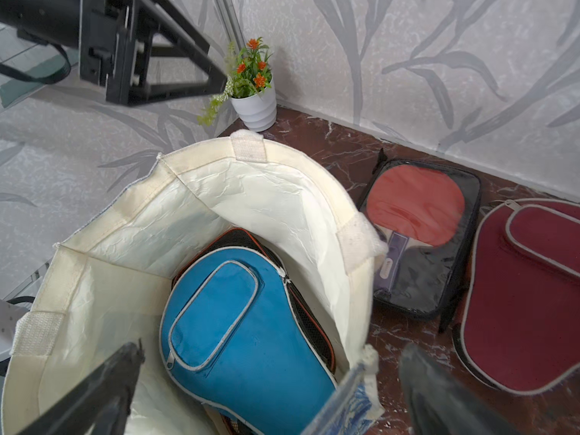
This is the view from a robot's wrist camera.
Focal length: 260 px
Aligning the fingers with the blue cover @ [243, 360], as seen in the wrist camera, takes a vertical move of 22.3 centimetres down.
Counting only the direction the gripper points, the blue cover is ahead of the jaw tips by 15.0 centimetres.
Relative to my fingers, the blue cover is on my left.
